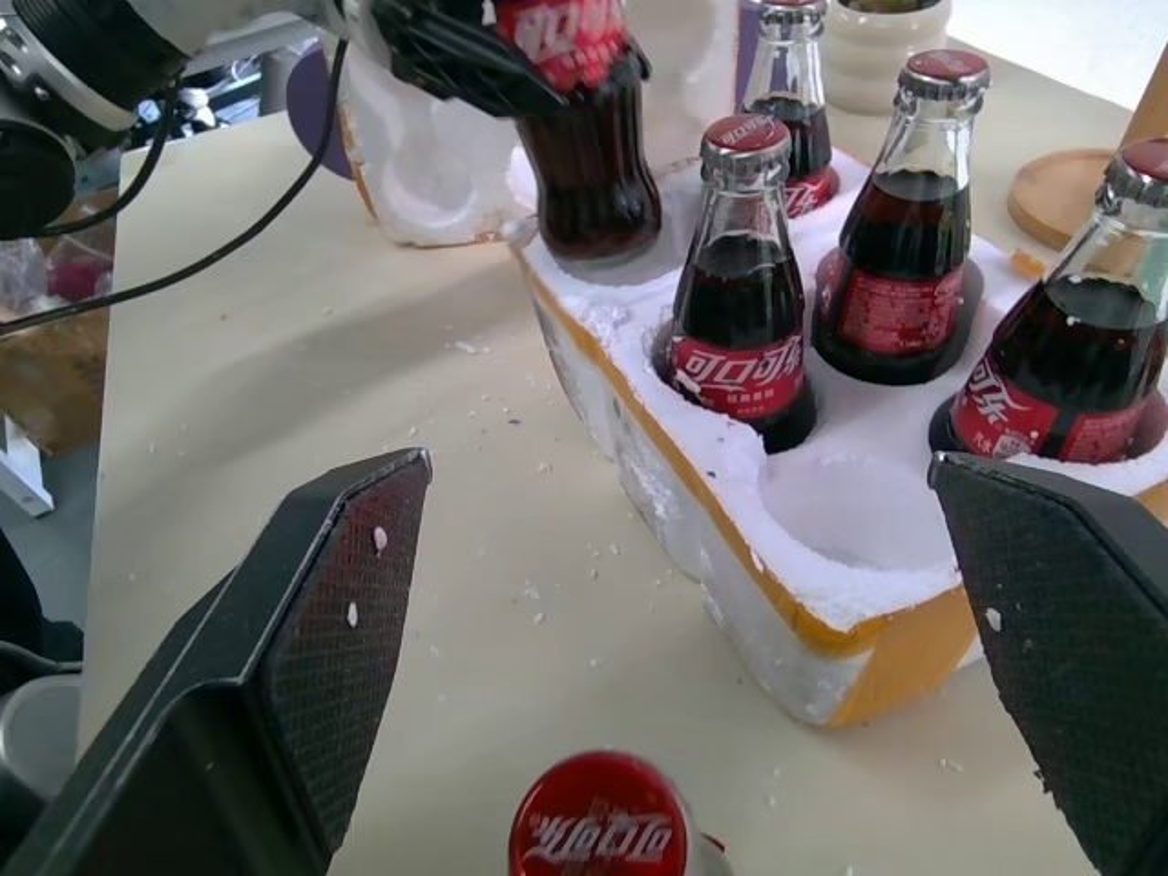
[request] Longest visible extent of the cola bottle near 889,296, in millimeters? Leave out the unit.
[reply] 118
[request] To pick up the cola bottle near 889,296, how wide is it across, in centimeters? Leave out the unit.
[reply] 4.2
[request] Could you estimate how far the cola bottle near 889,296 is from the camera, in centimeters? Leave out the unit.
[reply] 26.9
